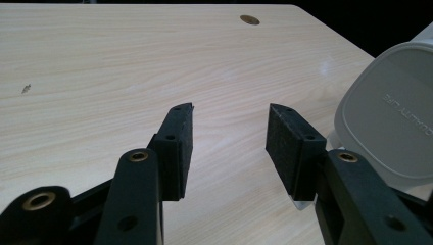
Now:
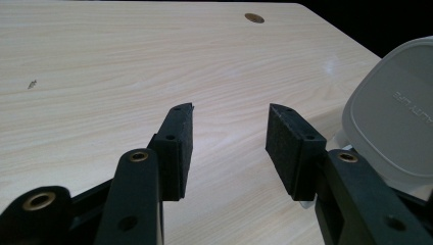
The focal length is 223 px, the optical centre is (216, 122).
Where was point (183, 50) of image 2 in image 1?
[178, 53]
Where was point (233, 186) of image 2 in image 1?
[228, 188]
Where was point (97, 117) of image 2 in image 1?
[92, 121]
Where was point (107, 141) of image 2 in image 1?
[102, 145]
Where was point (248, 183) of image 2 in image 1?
[244, 185]
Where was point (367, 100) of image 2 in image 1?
[358, 102]
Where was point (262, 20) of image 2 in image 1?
[258, 22]
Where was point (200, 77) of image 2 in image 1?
[196, 79]
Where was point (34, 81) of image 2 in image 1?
[28, 85]
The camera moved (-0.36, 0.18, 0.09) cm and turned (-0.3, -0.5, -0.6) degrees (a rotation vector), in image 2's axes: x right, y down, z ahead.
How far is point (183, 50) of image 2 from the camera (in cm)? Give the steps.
Same point in image 1: (178, 53)
Lens distortion: small
With the camera's turn undone = (178, 53) rotated by (0.3, 0.5, 0.6) degrees = (181, 51)
Shift in x = 181 − 183 = -2 px, too small to triangulate
Depth by eye ≈ 37.3 cm
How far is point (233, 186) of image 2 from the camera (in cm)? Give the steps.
Same point in image 1: (228, 188)
Lens distortion: small
With the camera's turn undone = (228, 188) rotated by (0.3, 0.5, 0.6) degrees = (229, 187)
Shift in x = 229 − 233 = -4 px, too small to triangulate
Depth by eye ≈ 23.2 cm
